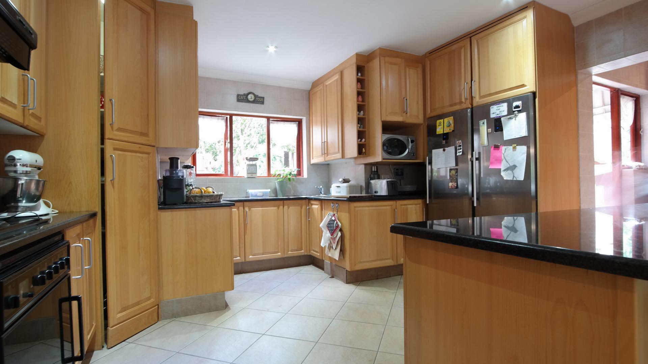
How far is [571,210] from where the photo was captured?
4.63 ft

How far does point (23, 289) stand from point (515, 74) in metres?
3.26

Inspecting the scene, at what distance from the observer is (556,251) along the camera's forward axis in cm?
57

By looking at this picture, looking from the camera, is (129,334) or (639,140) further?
(639,140)

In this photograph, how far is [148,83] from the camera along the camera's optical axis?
222cm

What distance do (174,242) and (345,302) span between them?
4.75ft

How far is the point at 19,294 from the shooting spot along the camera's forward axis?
3.01 ft

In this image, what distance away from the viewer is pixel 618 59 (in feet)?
8.13

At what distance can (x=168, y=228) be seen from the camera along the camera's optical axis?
2277 mm

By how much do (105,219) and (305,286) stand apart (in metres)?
1.81

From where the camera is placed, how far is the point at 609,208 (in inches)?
57.5

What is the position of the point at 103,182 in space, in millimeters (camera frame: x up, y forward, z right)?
(-1, 2086, -1499)

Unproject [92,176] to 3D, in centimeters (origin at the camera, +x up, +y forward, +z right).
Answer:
(4, 186, -140)

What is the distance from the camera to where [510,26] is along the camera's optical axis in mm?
2617

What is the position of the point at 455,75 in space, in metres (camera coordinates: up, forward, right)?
(1.08, 3.10, 1.32)

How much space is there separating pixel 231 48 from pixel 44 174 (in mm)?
2141

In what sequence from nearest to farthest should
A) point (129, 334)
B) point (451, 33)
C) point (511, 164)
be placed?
point (129, 334), point (511, 164), point (451, 33)

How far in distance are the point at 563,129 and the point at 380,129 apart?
1.60m

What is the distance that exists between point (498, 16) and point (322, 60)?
5.92 ft

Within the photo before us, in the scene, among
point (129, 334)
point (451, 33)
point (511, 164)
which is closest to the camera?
point (129, 334)

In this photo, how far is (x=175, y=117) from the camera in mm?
2377

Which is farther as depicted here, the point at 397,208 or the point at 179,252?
the point at 397,208

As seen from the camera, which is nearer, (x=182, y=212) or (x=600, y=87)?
(x=182, y=212)
